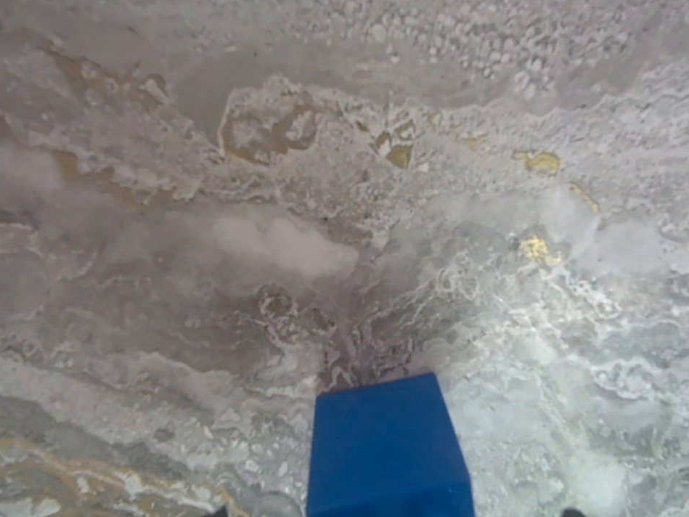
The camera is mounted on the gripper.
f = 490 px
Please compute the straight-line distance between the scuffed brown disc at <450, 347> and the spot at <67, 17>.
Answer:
I don't see a scuffed brown disc.
The spot at <639, 380> and the spot at <599, 42>: distance?
Answer:
Approximately 8.3 centimeters
The spot at <359, 8> is how far from the blue brick at <383, 457>?
Answer:
Approximately 8.8 centimeters
